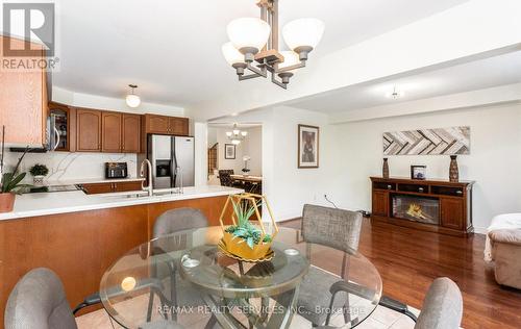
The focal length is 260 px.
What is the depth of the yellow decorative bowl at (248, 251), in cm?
142.4
